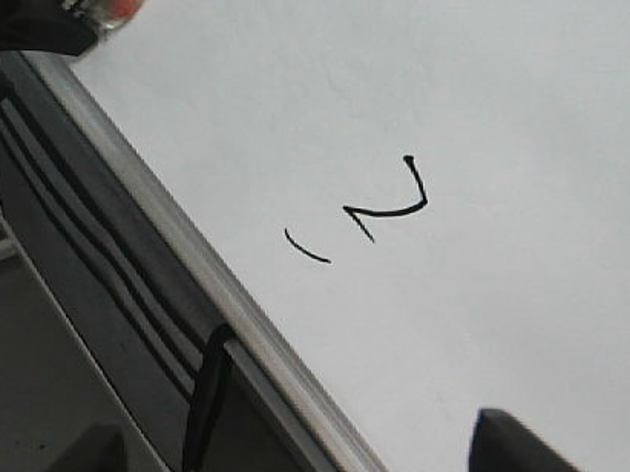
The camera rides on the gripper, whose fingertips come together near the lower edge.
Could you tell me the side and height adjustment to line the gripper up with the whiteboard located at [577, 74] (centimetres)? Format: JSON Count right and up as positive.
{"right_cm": 11.1, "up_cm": 3.7}
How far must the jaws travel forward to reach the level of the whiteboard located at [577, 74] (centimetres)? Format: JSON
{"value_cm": 20.9}
